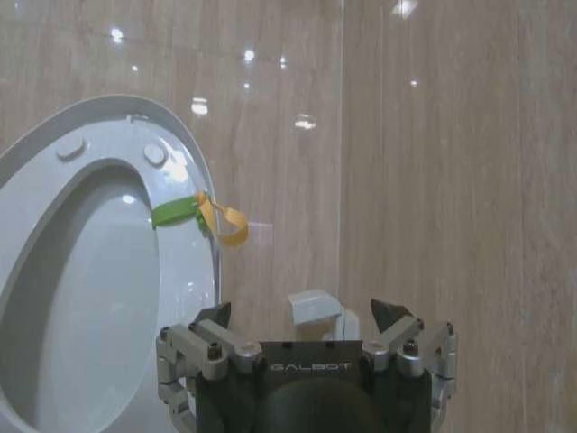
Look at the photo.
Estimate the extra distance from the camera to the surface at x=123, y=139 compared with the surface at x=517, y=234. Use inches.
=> 8.8
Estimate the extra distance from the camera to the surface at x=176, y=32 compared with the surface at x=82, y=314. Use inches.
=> 13.5
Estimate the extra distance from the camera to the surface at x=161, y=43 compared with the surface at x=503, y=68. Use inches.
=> 18.8
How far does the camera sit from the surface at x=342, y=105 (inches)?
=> 32.5
